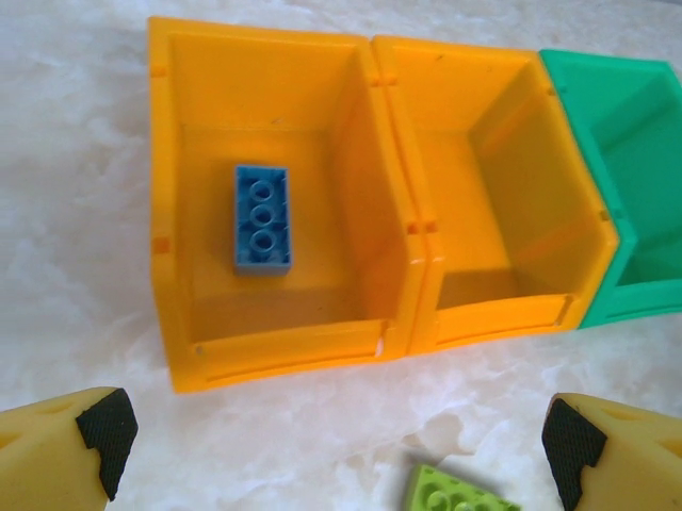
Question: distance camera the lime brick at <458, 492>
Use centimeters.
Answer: 23.0 cm

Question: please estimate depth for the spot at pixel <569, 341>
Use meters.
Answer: 0.297 m

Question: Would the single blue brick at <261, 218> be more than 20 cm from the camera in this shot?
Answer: yes

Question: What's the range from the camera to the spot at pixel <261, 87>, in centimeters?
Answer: 25.7 cm

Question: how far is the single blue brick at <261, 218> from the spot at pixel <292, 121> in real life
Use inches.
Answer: 3.1 in

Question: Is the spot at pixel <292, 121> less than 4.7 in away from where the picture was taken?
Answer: no

